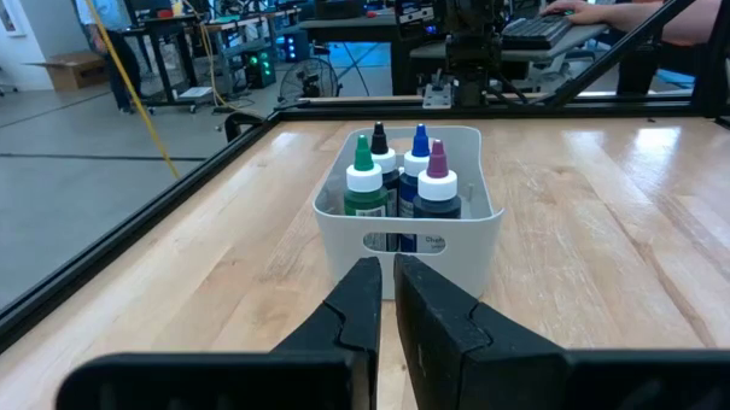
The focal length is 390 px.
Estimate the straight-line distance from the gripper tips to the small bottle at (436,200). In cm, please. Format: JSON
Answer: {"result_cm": 18.1}
